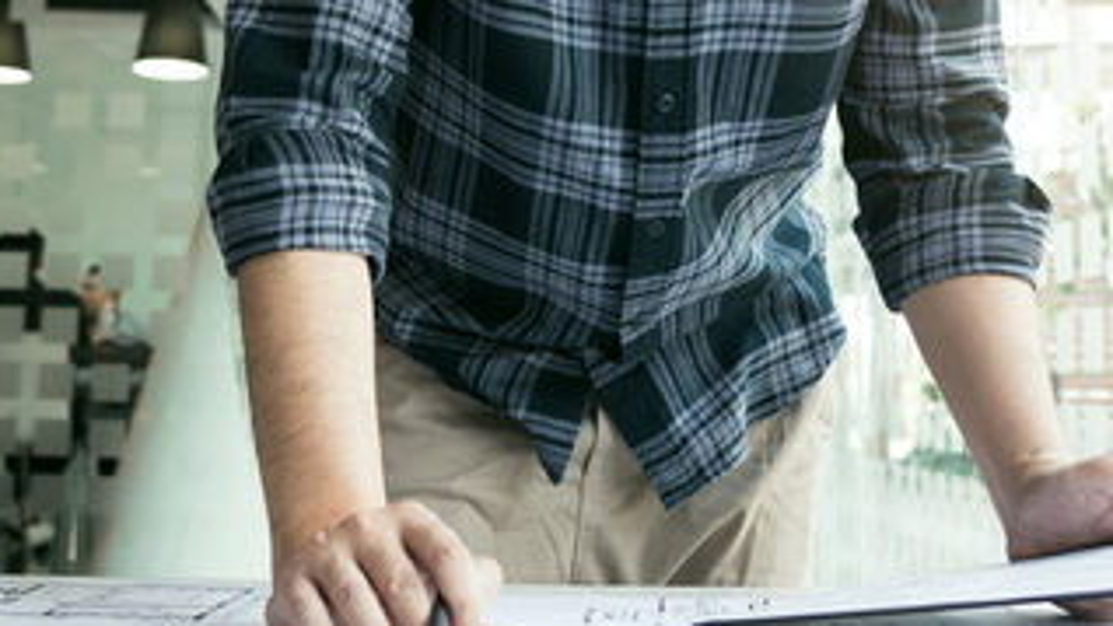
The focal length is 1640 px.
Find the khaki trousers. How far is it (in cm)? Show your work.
Location: (600, 491)
Edge pixels: (383, 456), (810, 529)
Size in the image = √((810 - 383)² + (529 - 456)²) = 433 px
Actual size ≈ 29.1 cm
Depth = focal length · actual size / size in the image = 1640 · 29.1 / 433 = 110.2 cm
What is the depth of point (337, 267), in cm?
78.2
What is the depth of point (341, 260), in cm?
78.5
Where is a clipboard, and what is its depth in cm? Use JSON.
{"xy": [1076, 575], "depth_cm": 70.4}
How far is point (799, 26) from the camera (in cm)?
96.1
